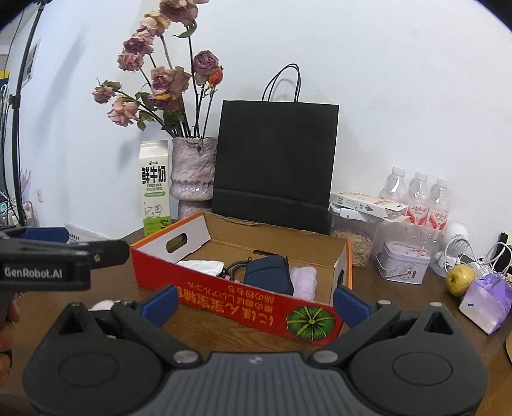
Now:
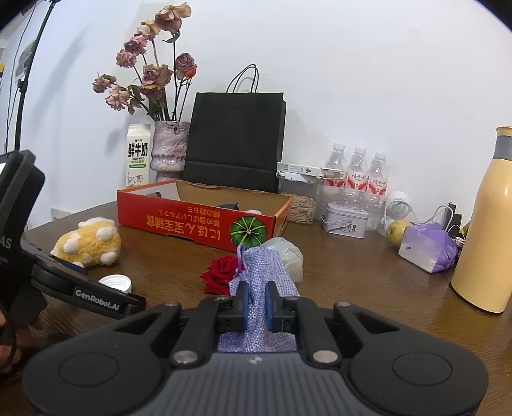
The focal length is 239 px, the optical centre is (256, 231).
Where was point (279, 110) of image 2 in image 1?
[330, 128]
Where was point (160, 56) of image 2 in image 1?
[173, 55]
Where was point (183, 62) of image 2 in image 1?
[203, 62]
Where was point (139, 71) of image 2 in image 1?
[147, 75]
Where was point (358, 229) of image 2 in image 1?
[417, 275]
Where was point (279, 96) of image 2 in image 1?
[332, 109]
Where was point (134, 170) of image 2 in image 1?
[151, 200]
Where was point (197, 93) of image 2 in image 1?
[225, 102]
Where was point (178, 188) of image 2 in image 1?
[207, 224]
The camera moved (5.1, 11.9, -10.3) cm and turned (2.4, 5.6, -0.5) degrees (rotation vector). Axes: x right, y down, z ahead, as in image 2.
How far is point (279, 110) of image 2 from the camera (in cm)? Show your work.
In image 1: (330, 128)
Lens distortion: too large to triangulate
Estimated depth ~ 51.7 cm
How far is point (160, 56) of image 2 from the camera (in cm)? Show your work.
In image 1: (173, 55)
Lens distortion: too large to triangulate
Estimated depth ~ 64.2 cm
